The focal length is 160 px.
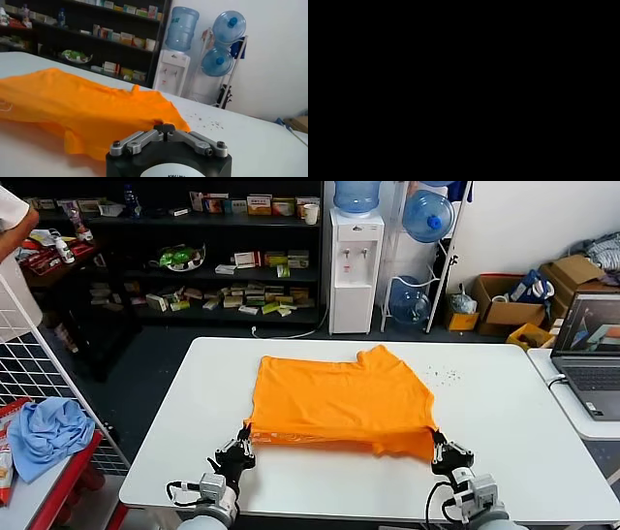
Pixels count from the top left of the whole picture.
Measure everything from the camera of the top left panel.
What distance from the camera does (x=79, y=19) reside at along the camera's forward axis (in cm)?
196.9

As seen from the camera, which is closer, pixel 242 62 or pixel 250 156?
pixel 250 156

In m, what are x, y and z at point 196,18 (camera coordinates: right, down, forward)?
(0.391, -0.675, 1.490)

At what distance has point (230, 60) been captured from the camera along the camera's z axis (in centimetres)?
142.5

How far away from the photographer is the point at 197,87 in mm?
1943

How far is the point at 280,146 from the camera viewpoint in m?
0.450

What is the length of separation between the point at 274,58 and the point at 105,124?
6.803ft

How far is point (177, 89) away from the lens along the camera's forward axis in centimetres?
164.5

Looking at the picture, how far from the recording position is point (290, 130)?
57.3 centimetres

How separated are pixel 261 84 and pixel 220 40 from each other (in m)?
0.855

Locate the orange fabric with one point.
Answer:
(87, 112)

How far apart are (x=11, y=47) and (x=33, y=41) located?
2.034ft

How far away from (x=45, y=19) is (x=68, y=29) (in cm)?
44.0

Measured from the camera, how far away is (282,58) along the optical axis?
5.658 ft

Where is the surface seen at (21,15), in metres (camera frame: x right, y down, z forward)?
(-1.734, -0.948, 2.019)

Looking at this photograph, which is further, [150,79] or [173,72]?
[150,79]

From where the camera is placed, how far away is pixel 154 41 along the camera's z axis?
64.97 inches

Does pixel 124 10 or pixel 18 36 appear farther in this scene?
pixel 18 36
